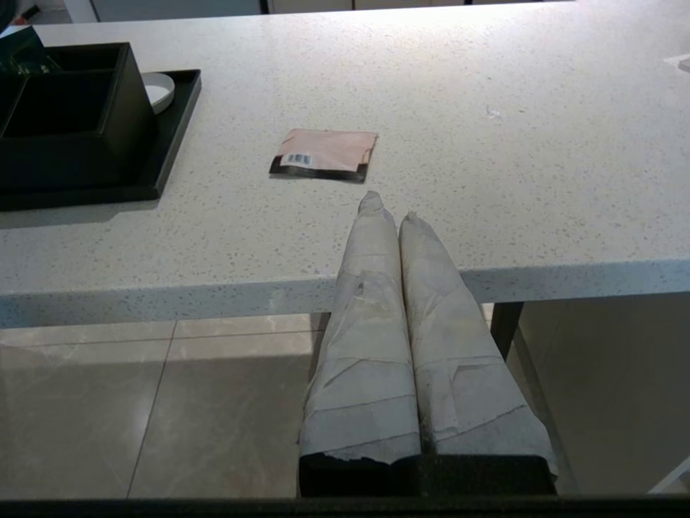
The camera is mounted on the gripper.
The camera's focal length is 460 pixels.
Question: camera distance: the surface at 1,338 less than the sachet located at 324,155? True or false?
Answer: false

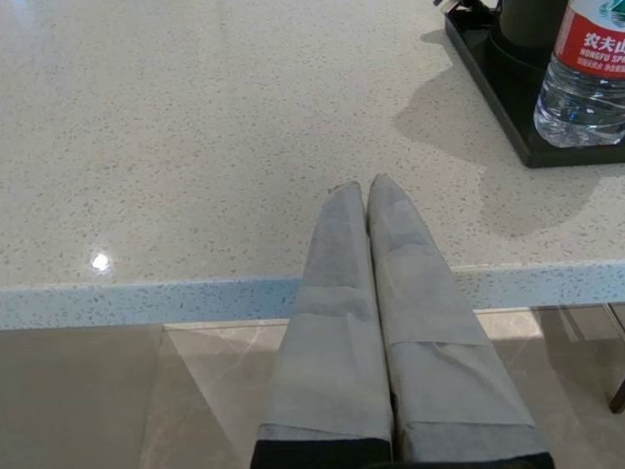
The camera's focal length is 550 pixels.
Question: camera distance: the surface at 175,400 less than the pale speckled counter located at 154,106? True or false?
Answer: false

